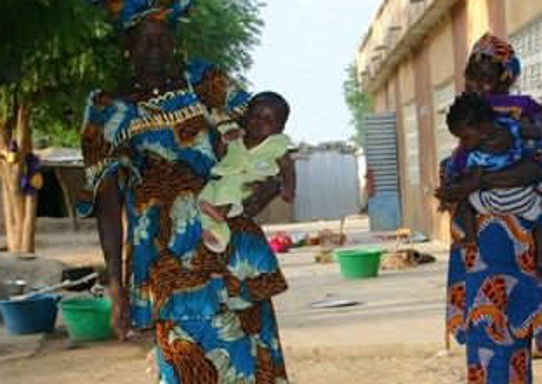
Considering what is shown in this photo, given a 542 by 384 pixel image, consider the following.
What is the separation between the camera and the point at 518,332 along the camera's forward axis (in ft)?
12.7

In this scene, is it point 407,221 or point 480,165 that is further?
point 407,221

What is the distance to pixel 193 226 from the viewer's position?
322 cm

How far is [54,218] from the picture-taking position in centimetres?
2872

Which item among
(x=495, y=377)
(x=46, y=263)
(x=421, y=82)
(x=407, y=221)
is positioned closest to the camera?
(x=495, y=377)

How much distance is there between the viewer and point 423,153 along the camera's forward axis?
16.7m

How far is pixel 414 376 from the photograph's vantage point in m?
6.04

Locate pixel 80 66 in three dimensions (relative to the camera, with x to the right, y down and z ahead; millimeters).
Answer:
(-2460, -1612, 13323)

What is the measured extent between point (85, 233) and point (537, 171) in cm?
2354

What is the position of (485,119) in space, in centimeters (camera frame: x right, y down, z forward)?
(82, -28, 387)

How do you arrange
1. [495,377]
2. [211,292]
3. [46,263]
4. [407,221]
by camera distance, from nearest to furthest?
[211,292]
[495,377]
[46,263]
[407,221]

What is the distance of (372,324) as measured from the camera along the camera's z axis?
7.77m

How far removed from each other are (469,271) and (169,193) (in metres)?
1.34

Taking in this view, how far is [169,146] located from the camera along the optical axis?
3258 mm

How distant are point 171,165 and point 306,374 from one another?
3.31 metres

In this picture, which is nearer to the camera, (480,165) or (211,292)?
(211,292)

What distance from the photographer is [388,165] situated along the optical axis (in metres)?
20.4

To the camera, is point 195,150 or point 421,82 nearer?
point 195,150

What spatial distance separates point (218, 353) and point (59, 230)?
24481 millimetres

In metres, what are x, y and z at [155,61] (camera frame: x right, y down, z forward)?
(-0.37, -0.42, 3.32)

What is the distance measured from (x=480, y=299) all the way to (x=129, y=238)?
4.64ft

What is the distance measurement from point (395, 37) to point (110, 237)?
582 inches

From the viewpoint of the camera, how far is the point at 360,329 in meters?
7.52
